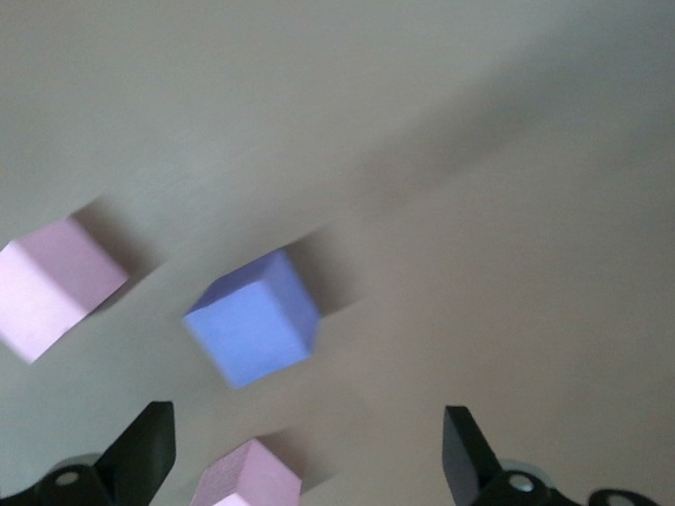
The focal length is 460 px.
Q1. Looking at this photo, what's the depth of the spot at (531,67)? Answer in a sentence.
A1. The distance between the lens and the spot at (531,67) is 28.2cm.

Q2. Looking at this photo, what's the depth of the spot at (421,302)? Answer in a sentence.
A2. The distance between the lens and the spot at (421,302) is 34.1cm.

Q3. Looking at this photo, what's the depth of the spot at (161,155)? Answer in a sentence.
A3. The distance between the lens and the spot at (161,155) is 31.4cm.

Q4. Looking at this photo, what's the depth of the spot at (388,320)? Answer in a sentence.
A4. The distance between the lens and the spot at (388,320) is 34.7cm.

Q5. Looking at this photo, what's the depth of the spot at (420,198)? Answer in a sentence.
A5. The distance between the lens and the spot at (420,198) is 31.4cm.

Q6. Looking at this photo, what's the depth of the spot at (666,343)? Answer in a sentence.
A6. The distance between the lens and the spot at (666,343) is 34.0cm.

